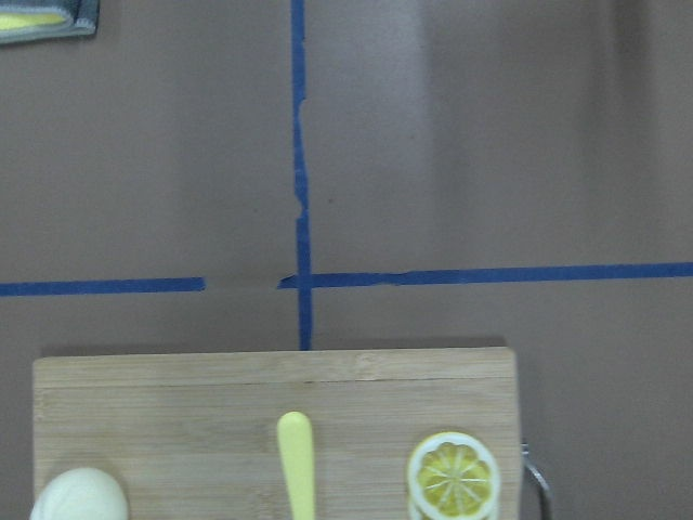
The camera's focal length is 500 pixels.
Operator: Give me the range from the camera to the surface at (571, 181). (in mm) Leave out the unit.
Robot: 353
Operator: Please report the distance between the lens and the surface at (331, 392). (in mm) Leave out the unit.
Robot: 338
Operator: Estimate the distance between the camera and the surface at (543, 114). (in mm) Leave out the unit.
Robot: 356
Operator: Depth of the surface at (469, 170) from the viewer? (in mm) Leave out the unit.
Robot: 356
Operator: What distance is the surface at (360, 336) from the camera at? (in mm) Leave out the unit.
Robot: 354
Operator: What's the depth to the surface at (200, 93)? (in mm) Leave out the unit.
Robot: 368
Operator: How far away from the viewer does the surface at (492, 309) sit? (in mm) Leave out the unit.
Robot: 351
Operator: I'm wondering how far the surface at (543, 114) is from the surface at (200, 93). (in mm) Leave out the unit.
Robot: 248
